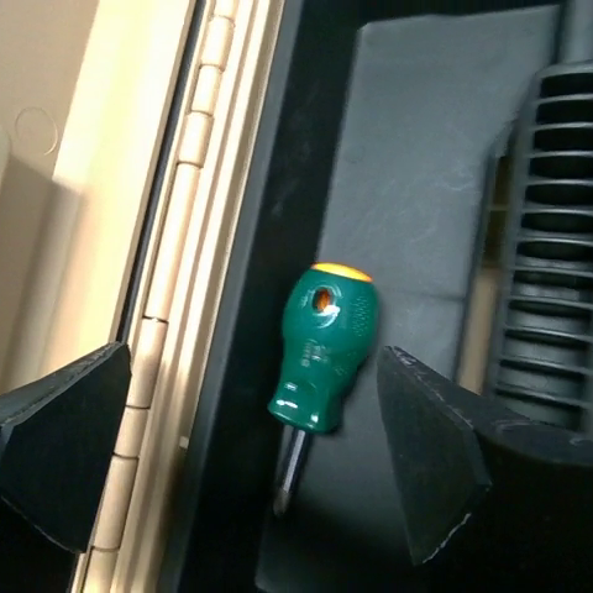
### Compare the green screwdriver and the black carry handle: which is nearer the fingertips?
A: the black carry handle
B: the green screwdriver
B

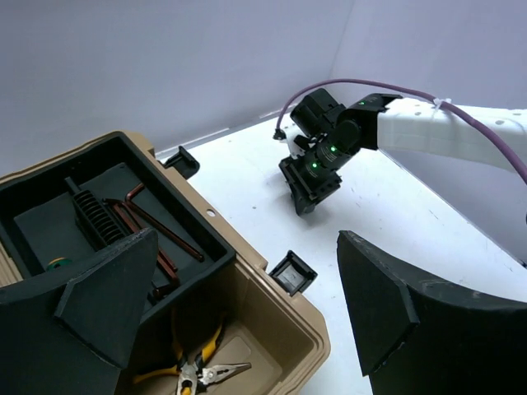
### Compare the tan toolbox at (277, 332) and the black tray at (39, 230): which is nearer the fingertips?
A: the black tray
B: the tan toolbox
B

